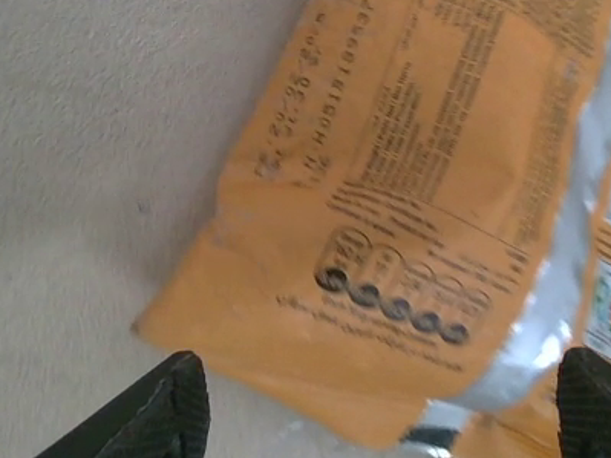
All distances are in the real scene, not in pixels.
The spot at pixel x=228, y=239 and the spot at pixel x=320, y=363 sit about 3.2 centimetres from each other.
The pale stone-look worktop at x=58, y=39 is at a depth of 12.8 centimetres.
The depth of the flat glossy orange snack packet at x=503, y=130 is 12.3 centimetres.
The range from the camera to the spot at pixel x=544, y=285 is 13.3 centimetres.
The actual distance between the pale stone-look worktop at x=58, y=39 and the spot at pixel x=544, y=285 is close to 11.9 centimetres.
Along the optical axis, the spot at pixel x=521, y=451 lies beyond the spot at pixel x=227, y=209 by 3.2 centimetres.
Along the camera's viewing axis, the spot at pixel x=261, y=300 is 11.9 centimetres out.
